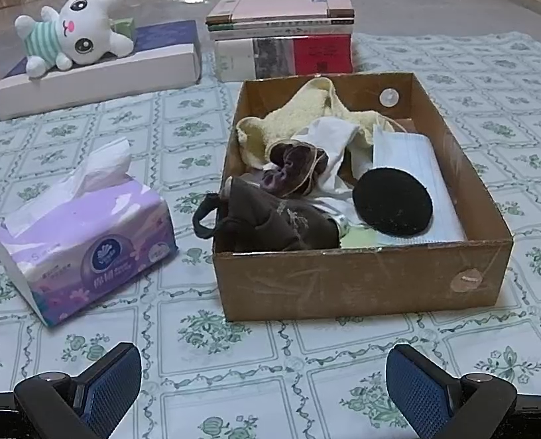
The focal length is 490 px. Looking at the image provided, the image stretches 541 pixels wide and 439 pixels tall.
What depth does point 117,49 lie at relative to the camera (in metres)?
0.757

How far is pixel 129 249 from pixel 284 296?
0.443ft

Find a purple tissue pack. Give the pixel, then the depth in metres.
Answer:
(86, 239), 0.363 metres

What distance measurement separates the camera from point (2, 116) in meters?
0.749

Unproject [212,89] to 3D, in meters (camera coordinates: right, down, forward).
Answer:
(-0.088, -0.200, 0.741)

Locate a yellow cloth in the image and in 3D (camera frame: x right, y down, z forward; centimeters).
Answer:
(298,113), at (2.9, -10.9, 50.3)

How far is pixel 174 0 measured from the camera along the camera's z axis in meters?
1.409

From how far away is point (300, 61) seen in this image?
30.44 inches

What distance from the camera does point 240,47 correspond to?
76.7 centimetres

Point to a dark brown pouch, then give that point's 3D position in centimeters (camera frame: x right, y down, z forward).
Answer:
[275,222], at (0.3, 0.2, 33.3)

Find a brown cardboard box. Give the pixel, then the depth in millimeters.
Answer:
(358, 282), 343 millimeters

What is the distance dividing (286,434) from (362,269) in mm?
122

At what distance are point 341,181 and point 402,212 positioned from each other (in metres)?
0.072

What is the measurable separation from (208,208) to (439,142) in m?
0.267

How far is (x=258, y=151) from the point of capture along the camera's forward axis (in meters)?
0.506

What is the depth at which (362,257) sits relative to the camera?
1.084ft

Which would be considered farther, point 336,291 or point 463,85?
point 463,85

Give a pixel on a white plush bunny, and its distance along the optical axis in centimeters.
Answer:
(69,34), 71.6 centimeters

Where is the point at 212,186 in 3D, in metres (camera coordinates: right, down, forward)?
(-0.062, -0.035, 0.528)

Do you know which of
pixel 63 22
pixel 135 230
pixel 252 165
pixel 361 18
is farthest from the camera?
pixel 361 18

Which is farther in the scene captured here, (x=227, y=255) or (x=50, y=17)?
(x=50, y=17)

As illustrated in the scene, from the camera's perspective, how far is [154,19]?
4.020ft
